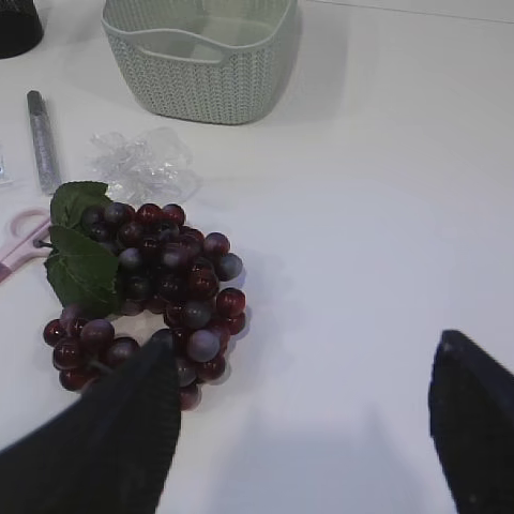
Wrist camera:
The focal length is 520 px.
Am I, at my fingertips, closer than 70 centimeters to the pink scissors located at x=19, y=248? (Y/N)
Y

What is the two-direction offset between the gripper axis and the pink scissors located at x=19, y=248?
20.3 centimeters to the left; 9.5 centimeters down

